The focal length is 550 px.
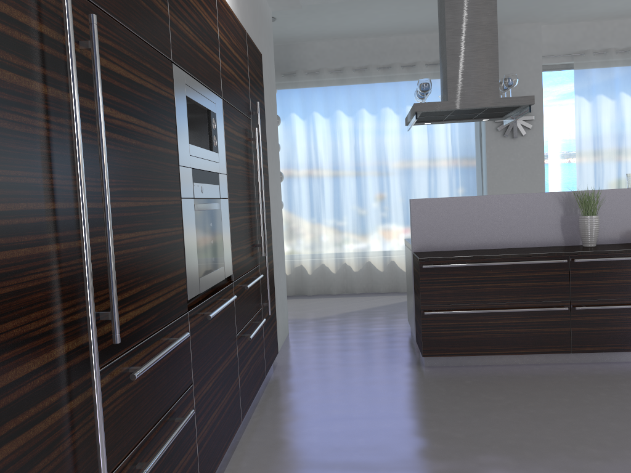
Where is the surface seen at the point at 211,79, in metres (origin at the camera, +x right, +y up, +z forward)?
(-0.52, 0.79, 2.75)

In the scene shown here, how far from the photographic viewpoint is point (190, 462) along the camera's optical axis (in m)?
2.17

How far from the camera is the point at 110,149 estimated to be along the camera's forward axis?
159 centimetres

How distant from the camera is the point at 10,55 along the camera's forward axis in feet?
3.74

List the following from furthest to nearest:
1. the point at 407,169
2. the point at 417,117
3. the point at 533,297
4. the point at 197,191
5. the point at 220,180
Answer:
the point at 407,169, the point at 417,117, the point at 533,297, the point at 220,180, the point at 197,191

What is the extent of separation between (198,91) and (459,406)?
2.42 m

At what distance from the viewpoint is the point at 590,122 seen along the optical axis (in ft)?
23.6

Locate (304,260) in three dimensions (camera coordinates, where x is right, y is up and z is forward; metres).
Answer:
(-0.16, -0.34, 7.67)

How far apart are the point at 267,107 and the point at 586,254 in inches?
113

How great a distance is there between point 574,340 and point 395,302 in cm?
295

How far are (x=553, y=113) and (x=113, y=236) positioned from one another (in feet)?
23.6

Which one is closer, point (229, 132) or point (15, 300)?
point (15, 300)

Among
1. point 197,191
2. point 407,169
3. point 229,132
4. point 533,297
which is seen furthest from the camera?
point 407,169

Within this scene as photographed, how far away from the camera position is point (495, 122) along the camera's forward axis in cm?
724

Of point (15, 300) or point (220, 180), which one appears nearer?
point (15, 300)

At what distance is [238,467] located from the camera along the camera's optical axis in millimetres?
2756

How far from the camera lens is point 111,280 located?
1.46m

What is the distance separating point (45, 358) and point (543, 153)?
23.4 feet

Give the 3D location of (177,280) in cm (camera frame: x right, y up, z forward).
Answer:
(-53, -17, 211)

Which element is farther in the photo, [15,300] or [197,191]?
[197,191]

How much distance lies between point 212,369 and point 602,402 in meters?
2.43

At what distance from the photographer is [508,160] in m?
7.27

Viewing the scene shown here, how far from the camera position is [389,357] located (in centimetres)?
453
